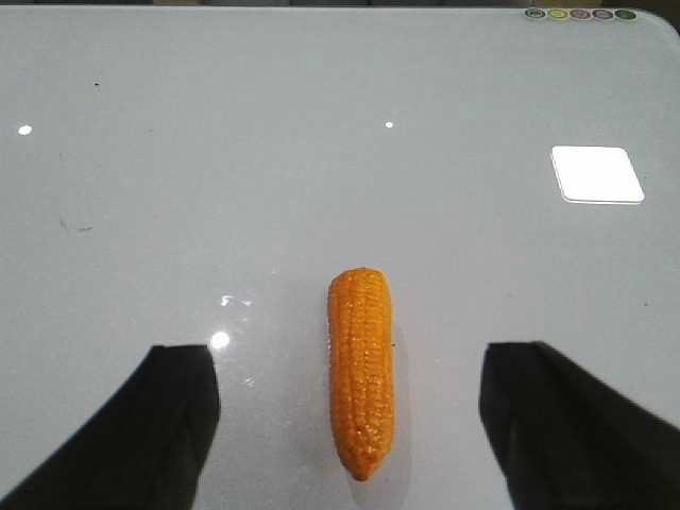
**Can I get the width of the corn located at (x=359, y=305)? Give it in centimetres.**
3.8

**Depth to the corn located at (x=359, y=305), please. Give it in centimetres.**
34.3

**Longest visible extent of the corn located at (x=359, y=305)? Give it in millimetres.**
132

